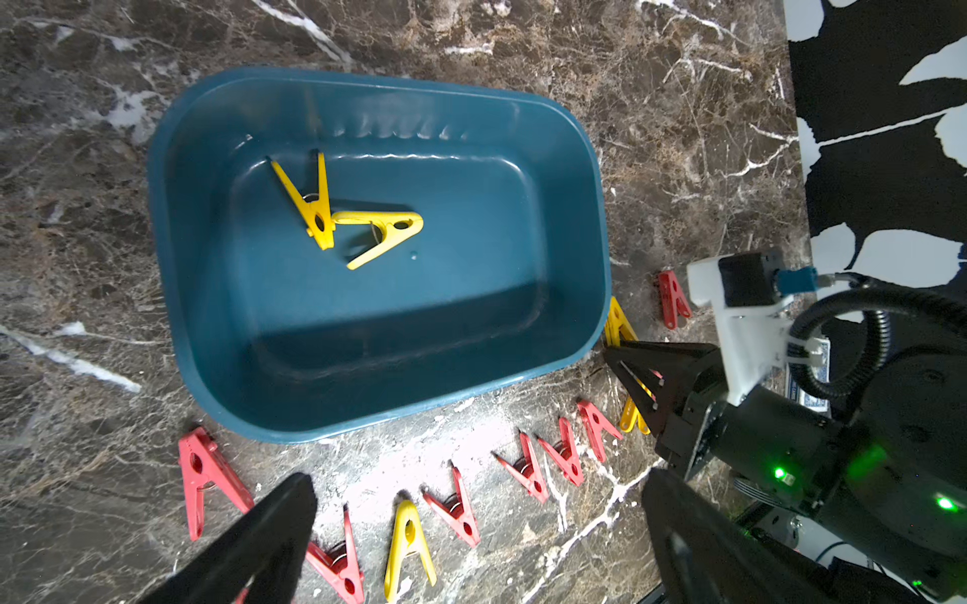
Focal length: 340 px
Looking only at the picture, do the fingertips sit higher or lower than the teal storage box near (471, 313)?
lower
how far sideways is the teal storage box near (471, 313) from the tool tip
left: 3 millimeters
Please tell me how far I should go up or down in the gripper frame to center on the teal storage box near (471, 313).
down: 44 millimeters
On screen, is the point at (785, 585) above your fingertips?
no
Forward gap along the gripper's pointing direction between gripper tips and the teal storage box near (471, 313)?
167 millimeters
